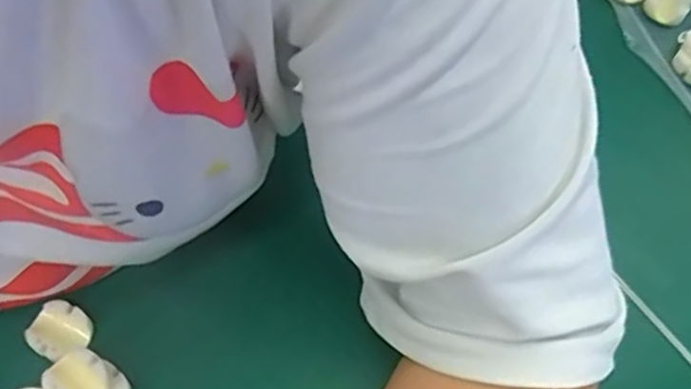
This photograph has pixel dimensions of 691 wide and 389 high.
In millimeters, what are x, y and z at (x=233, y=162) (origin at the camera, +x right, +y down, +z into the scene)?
(-41, -12, 251)

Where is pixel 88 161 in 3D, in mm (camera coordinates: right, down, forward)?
(-84, -11, 223)

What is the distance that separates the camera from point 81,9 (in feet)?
0.58

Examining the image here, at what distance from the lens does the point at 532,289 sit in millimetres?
234

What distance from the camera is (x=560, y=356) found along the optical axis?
250mm

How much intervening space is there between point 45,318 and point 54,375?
0.106 feet

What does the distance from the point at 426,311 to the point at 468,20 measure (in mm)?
136

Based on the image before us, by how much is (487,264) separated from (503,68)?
0.221 ft

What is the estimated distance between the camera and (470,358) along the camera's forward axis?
25.7 cm

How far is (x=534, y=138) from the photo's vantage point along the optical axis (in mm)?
210

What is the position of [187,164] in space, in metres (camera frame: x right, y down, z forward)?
(-0.055, -0.011, 0.238)

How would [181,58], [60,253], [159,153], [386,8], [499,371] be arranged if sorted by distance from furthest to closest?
[60,253], [499,371], [159,153], [181,58], [386,8]

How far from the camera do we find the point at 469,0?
0.558 ft

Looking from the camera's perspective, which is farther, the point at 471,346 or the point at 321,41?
the point at 471,346

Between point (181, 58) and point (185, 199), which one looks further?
point (185, 199)

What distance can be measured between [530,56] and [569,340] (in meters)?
0.11

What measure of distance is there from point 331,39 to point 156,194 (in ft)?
0.34

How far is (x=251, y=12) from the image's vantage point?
0.17m

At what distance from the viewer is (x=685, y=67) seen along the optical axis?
40.1 cm

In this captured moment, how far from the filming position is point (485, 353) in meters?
0.26

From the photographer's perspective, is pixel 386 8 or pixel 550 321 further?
pixel 550 321

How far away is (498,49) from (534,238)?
70mm

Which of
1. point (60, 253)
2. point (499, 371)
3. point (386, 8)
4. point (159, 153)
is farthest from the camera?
point (60, 253)
